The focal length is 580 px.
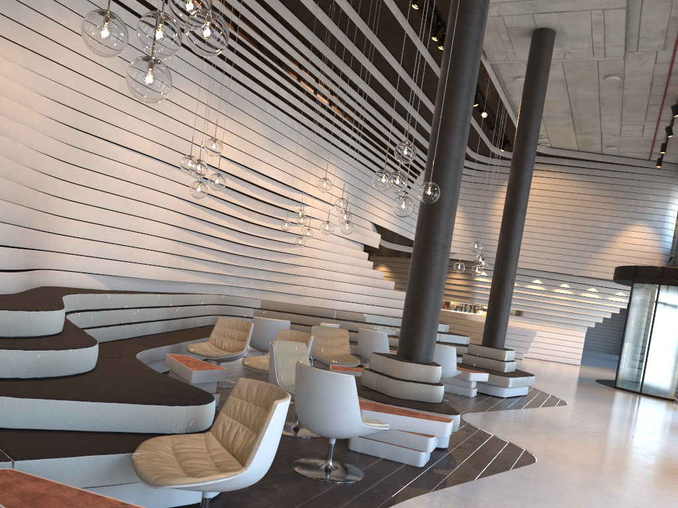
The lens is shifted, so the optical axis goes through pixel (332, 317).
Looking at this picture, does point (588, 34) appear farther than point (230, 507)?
Yes

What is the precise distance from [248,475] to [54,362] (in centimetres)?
147

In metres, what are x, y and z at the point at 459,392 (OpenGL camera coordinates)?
(1.91, -1.13, -8.75)

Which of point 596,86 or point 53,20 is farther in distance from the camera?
point 596,86

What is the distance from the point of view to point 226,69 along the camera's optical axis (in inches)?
308

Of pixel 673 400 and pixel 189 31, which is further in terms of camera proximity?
pixel 673 400

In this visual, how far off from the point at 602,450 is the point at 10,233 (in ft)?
20.0

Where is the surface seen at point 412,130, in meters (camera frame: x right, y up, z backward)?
(1.94, 4.49, -14.06)

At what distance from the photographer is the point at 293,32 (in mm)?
9263

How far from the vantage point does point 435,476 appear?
449 centimetres

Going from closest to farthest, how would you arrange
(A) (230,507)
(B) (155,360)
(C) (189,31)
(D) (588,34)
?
(C) (189,31) → (A) (230,507) → (B) (155,360) → (D) (588,34)

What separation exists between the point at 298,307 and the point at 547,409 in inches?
183

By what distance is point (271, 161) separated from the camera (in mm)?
9109

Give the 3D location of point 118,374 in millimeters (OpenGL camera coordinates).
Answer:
(-1386, -373, -3780)

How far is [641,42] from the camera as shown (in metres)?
9.81

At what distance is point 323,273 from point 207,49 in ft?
28.8

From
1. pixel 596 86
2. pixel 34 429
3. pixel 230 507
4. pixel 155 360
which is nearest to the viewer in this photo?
pixel 34 429

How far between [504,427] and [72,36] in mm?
6152

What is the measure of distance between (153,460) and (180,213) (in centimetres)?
544

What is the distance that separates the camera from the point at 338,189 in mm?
11325

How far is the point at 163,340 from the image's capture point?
7.09 metres

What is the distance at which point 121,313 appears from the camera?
6503 millimetres

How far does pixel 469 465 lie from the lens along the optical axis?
16.2 ft
